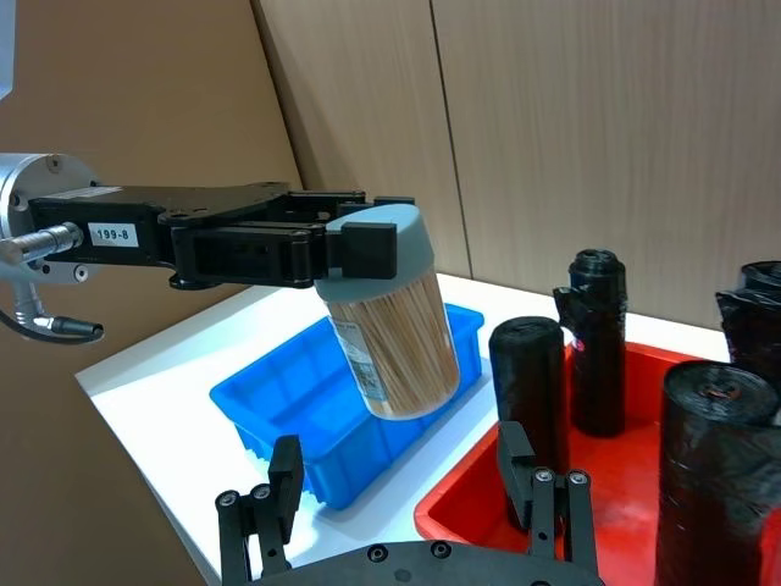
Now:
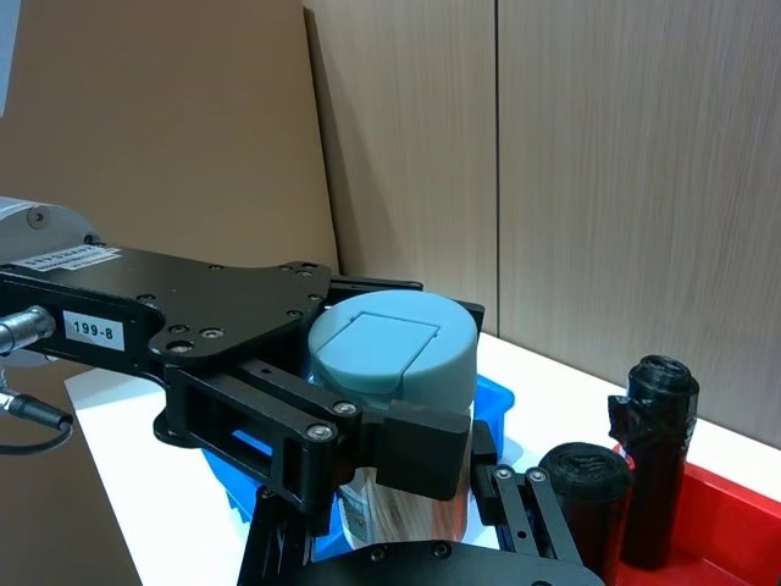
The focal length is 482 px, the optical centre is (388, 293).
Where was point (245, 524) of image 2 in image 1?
[261, 459]
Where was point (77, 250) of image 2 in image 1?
[87, 189]
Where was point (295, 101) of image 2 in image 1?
[255, 86]
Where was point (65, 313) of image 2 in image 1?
[89, 224]
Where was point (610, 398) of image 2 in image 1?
[555, 291]
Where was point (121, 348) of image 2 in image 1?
[136, 245]
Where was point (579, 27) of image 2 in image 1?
out of view
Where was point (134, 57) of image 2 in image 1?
[95, 61]
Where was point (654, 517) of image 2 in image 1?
[606, 388]
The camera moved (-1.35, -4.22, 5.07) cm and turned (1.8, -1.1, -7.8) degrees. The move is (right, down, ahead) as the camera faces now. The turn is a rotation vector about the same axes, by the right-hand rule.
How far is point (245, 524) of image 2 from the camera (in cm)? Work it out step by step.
Match in image 1: (261, 459)
Lens distortion: small
With the camera's turn undone = (261, 459) rotated by (-1.8, 1.1, 7.8) degrees = (247, 457)
Disparity in y = 457 − 524 = -67 px
Pixels from centre = 457 − 293 = 164 px
Depth = (focal length × move down − pixels from centre × move ahead) / disparity = (482 × (-4.22) − 164 × 5.07) / (-67) = (-2034.04 − 831.48) / (-67) = -2865.52 / (-67) = 42.8 cm
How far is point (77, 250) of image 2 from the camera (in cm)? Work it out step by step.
Match in image 1: (87, 189)
Lens distortion: small
With the camera's turn undone = (87, 189) rotated by (-1.8, 1.1, 7.8) degrees = (117, 167)
Disparity in y = 167 − 250 = -83 px
Pixels from centre = 167 − 293 = -126 px
Depth = (focal length × move down − pixels from centre × move ahead) / disparity = (482 × (-4.22) − (-126) × 5.07) / (-83) = (-2034.04 − (-638.82)) / (-83) = -1395.22 / (-83) = 16.8 cm
